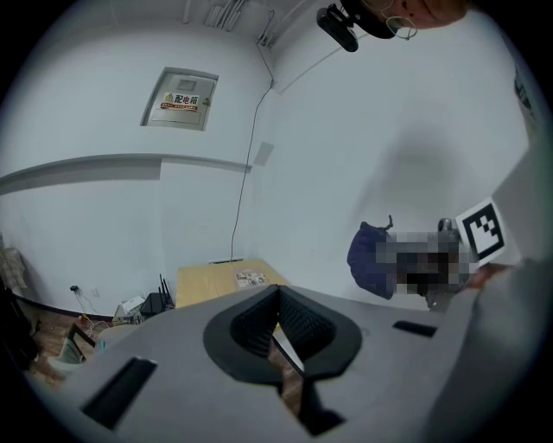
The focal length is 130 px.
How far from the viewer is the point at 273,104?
2.898ft

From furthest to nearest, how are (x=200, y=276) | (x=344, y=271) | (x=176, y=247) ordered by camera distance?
1. (x=176, y=247)
2. (x=200, y=276)
3. (x=344, y=271)

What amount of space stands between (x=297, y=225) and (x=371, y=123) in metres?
0.603

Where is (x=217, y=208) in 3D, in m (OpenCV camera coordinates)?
(-0.458, -0.089, 0.958)

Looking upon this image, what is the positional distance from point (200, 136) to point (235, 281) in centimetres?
99.9

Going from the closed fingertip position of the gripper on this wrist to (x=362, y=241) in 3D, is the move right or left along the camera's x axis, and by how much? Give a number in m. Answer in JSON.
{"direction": "right", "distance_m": 0.136}

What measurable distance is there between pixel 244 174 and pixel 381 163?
936 millimetres

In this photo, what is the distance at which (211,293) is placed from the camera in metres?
0.574

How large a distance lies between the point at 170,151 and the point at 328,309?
1.066 meters

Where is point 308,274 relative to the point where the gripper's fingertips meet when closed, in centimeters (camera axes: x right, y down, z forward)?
(16.5, 24.3, 56.1)

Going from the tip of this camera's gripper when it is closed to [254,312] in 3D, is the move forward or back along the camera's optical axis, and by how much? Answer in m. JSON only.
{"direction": "back", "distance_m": 0.039}

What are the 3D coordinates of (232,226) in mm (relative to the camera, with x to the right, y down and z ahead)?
(-366, 48, 1043)

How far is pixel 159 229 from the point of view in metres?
0.746

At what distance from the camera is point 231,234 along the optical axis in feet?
3.444

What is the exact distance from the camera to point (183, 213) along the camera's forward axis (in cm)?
82.6

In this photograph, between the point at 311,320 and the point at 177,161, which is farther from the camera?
the point at 177,161

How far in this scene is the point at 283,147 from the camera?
82.4 cm

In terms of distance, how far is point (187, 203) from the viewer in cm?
83.4

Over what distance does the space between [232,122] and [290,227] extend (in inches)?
36.00

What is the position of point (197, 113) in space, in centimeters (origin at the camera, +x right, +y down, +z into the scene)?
(-59.7, -80.8, 73.2)

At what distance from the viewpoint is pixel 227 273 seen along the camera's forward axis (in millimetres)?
782

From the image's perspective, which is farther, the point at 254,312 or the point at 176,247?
the point at 176,247

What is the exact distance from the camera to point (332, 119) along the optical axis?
20.22 inches

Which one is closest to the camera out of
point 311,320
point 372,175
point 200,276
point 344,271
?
point 311,320

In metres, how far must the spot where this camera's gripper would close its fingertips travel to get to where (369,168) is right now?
0.513

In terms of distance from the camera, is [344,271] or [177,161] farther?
[177,161]

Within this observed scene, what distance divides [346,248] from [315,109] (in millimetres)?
750
